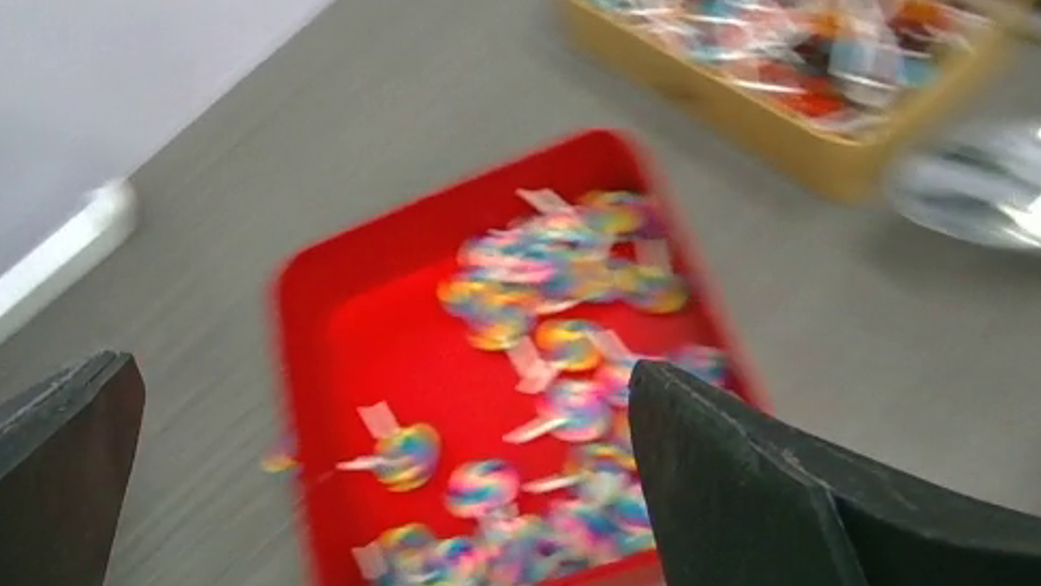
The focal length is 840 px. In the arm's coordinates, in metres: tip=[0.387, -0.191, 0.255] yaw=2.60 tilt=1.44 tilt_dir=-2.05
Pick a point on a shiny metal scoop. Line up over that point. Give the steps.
Shiny metal scoop: pixel (995, 184)
Going straight down, the gripper lands at: (592, 576)
Gap right in the picture ≈ 0.164 m
Gap up in the picture ≈ 0.121 m
Picture right, in the arm's axes = (cos(yaw), sin(yaw)) = (cos(2.60), sin(2.60)) = (-0.857, 0.516)
Picture up, in the arm's axes = (-sin(yaw), cos(yaw)) = (-0.516, -0.857)
Move = gap right * picture right + gap up * picture up = 0.164 * (-0.857, 0.516) + 0.121 * (-0.516, -0.857) = (-0.203, -0.019) m
Goal = tip + move = (0.387, -0.191) + (-0.203, -0.019) = (0.184, -0.210) m
Length of the move = sqrt((-0.203)^2 + (-0.019)^2) = 0.204 m
Already lined up (within 0.02 m)? 0.204 >= 0.02, so no
